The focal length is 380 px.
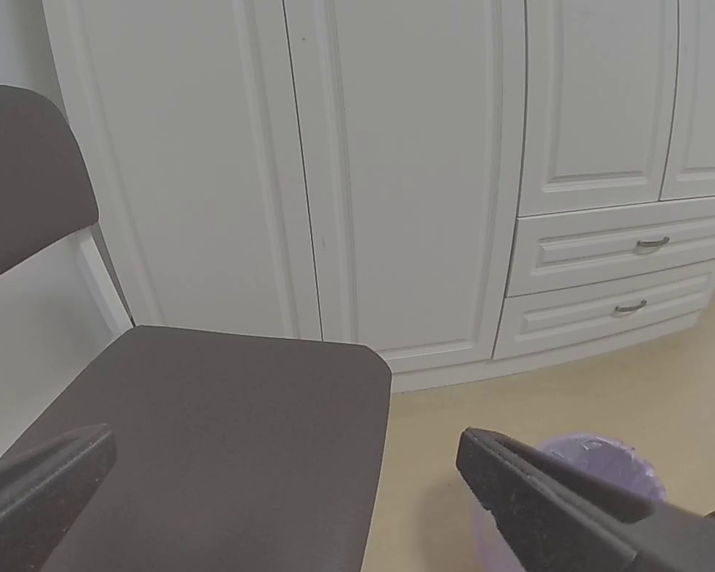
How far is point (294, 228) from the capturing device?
66.7 cm

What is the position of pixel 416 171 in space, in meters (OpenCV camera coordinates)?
(0.105, -0.197, 0.648)

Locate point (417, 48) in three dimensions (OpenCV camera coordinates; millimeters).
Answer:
(107, -370, 538)

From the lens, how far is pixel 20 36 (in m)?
0.522

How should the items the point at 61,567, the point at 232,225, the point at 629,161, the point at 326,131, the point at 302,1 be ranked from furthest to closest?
the point at 629,161 > the point at 232,225 > the point at 326,131 > the point at 302,1 > the point at 61,567

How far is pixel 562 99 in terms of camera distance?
61.7cm

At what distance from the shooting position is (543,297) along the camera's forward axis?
846 millimetres

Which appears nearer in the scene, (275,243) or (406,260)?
(275,243)

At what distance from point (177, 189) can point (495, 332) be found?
0.743m

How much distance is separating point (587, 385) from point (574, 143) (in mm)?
609

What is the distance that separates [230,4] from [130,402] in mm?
564

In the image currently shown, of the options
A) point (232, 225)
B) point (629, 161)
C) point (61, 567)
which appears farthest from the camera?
point (629, 161)

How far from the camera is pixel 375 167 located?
0.633 m

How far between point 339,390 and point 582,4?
74.6 cm

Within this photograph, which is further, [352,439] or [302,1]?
[302,1]

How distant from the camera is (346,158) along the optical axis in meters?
0.615

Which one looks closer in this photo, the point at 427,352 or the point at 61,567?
the point at 61,567

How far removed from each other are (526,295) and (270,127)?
25.28 inches

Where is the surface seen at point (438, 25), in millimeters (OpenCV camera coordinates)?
(142, -405, 523)

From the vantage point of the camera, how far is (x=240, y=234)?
2.151 ft

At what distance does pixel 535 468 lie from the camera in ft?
0.252

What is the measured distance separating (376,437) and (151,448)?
208 millimetres

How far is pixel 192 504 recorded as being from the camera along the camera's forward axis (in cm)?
26.7
